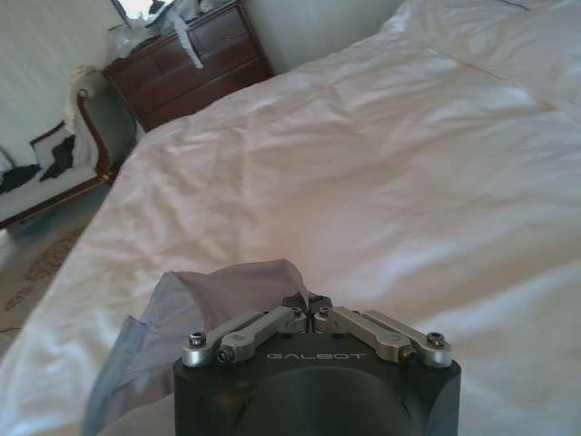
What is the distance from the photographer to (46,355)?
1.906ft

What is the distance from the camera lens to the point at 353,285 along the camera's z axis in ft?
1.47

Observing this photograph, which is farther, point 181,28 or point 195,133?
point 181,28

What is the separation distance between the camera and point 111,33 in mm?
2584

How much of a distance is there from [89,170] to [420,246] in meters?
2.96

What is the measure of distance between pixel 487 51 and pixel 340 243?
543 millimetres

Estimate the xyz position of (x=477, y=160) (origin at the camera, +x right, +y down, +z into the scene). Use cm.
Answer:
(27.3, -8.6, 50.7)

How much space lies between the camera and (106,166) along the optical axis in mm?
2809

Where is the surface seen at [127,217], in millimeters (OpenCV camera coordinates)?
(-407, -7, 907)

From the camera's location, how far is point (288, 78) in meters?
1.28

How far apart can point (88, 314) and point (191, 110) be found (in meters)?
2.49

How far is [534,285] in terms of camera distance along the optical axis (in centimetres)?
34.2

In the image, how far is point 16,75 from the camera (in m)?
3.06

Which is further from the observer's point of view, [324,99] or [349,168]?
[324,99]

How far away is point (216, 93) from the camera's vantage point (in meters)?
2.78

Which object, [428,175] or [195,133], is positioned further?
[195,133]

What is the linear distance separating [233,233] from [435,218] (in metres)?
0.34
